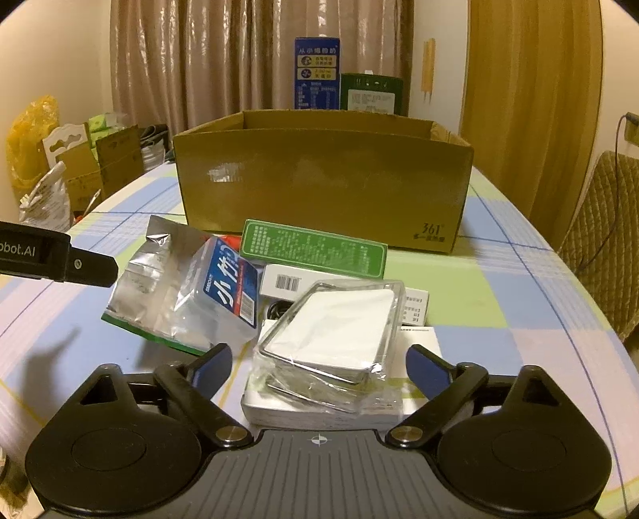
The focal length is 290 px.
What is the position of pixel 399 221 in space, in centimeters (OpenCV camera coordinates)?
(8.7, -5.5, 30.5)

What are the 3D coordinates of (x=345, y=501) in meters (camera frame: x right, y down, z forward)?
(0.004, 0.038, 0.038)

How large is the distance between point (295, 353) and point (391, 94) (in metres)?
0.55

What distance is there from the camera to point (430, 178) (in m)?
0.27

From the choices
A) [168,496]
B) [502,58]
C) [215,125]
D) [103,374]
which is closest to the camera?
[168,496]

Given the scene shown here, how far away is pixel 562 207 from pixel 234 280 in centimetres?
101.1

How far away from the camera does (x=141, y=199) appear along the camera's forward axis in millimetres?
450

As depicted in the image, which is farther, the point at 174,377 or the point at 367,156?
the point at 367,156

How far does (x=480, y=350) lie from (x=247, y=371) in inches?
7.01

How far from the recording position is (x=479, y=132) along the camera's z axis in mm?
634

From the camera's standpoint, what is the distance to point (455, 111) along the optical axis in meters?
0.66

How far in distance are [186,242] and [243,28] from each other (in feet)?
4.86

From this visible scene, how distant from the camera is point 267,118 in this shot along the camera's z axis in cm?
44.2

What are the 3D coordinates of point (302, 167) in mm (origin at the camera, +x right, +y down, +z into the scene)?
(-16, -107, 285)

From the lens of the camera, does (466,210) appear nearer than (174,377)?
No

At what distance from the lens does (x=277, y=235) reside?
0.712ft

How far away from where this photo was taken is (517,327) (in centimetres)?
22.2

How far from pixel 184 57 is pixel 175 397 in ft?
5.85

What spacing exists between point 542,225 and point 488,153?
328 millimetres

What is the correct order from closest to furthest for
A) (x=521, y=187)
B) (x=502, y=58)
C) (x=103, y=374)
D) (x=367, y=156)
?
(x=103, y=374), (x=367, y=156), (x=502, y=58), (x=521, y=187)

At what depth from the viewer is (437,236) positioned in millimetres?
307

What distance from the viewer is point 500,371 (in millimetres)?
186

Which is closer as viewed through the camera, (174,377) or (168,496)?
(168,496)
